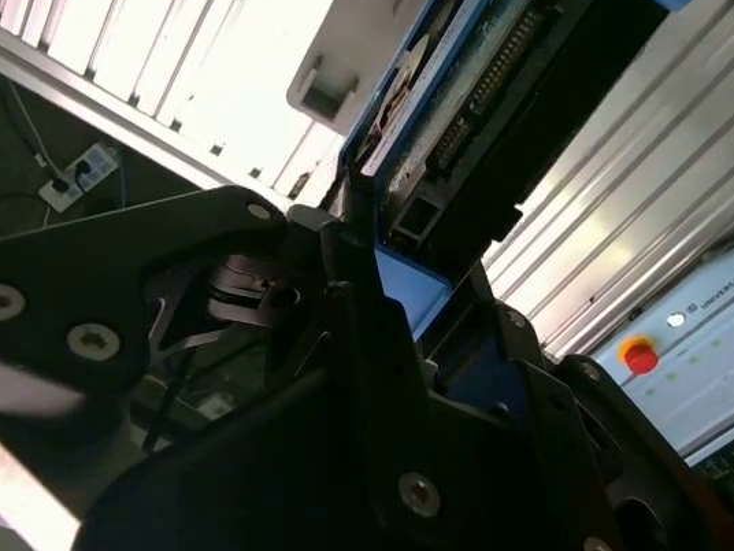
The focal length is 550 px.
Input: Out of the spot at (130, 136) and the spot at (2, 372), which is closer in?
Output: the spot at (2, 372)
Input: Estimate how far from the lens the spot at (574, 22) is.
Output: 4.1 inches
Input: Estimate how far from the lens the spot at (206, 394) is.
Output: 69.0 inches
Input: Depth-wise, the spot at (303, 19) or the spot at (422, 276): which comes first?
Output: the spot at (422, 276)
